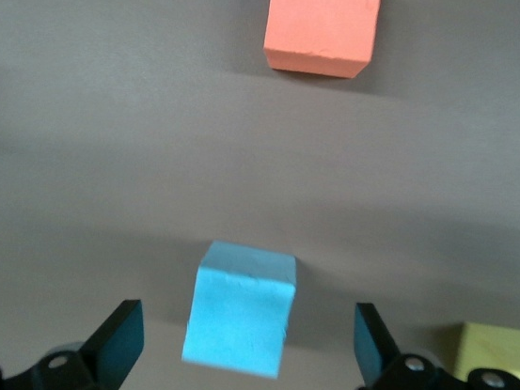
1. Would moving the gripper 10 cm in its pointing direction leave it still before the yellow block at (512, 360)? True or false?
false
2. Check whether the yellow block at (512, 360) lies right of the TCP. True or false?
true
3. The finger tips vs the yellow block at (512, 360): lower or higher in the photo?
higher
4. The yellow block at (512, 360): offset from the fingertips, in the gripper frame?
right by 16.2 cm, down by 6.3 cm, forward by 5.7 cm
